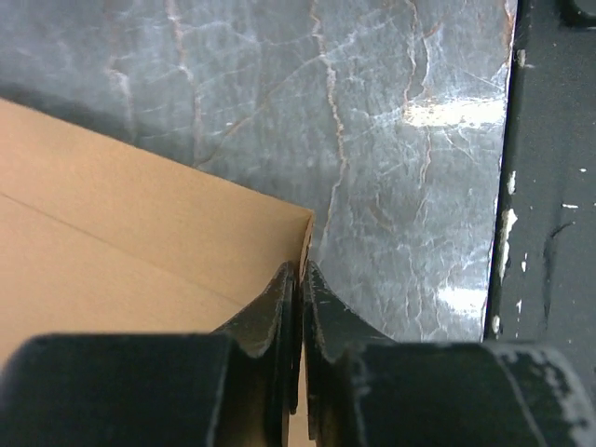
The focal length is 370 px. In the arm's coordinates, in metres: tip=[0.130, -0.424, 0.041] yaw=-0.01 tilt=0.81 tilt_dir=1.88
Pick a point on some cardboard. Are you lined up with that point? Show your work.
Cardboard: at (123, 239)
Going straight down, the gripper lands at: (314, 260)
Offset right in the picture ≈ -0.099 m
Offset up in the picture ≈ 0.008 m
Picture right, in the arm's axes = (cos(yaw), sin(yaw)) = (cos(-0.01), sin(-0.01)) = (1.000, -0.010)
Picture up, in the arm's axes = (-sin(yaw), cos(yaw)) = (0.010, 1.000)
Move = offset right × picture right + offset up × picture up = -0.099 × (1.000, -0.010) + 0.008 × (0.010, 1.000) = (-0.099, 0.009) m
New position = tip + move = (0.130, -0.424) + (-0.099, 0.009) = (0.031, -0.415) m
Distance to move = √((-0.099)² + 0.009²) = 0.099 m
Lined up (within 0.02 m)? 0.099 ≥ 0.02, so no
